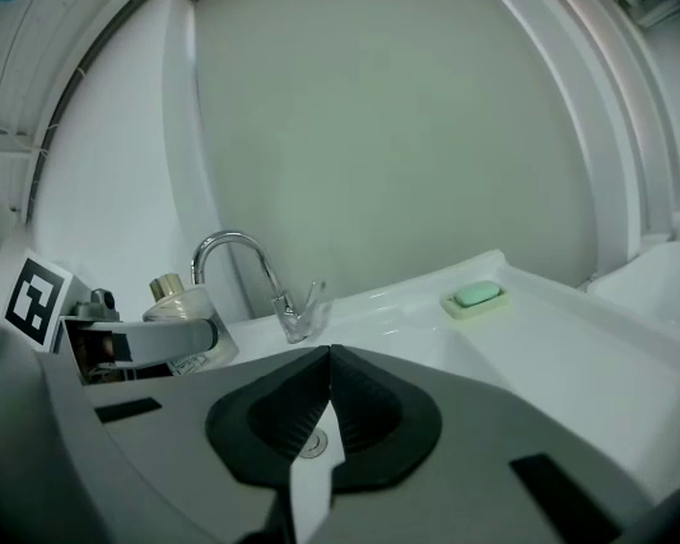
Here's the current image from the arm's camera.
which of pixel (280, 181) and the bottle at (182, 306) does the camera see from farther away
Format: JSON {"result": "pixel (280, 181)"}
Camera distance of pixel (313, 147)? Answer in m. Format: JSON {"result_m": 0.494}
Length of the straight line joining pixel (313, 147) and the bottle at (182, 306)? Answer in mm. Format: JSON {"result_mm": 541}
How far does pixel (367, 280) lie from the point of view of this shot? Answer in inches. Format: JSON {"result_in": 23.0}
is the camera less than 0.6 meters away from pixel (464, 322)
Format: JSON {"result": true}
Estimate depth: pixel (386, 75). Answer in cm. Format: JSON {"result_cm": 42.1}
